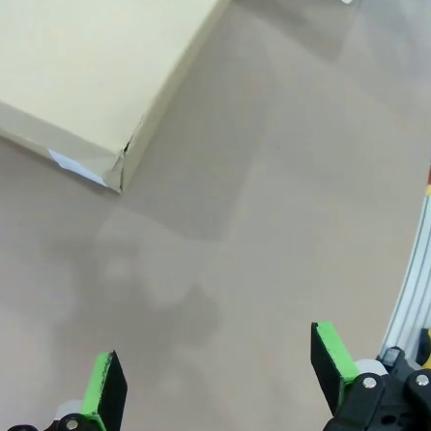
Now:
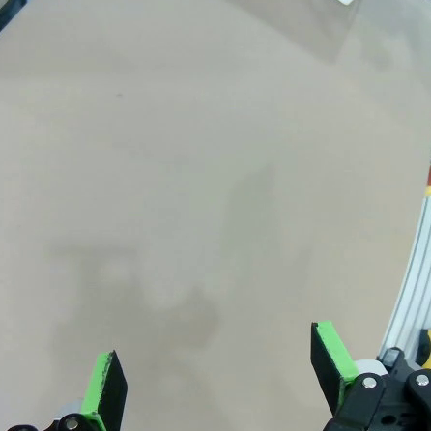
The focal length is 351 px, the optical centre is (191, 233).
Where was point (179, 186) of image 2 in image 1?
[179, 184]
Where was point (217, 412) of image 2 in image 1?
[217, 411]
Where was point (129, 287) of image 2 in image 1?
[129, 285]
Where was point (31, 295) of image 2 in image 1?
[30, 293]
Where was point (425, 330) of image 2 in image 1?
[426, 330]
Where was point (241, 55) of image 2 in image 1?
[241, 53]
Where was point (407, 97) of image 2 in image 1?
[408, 96]
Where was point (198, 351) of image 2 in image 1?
[198, 350]
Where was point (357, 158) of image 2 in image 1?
[357, 156]
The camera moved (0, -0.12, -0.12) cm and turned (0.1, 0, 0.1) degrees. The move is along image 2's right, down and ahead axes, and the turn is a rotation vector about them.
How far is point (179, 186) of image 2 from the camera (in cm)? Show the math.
In image 1: (179, 184)
Lens distortion: small
Without the rotation = (179, 184) rotated by (-0.1, 0, -0.1) degrees = (179, 185)
Parallax in y = 185 − 186 = -1 px, too small to triangulate
Estimated depth ≈ 35.7 cm
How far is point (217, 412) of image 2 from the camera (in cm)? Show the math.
In image 1: (217, 411)
Lens distortion: too large to triangulate
Estimated depth ≈ 33.9 cm
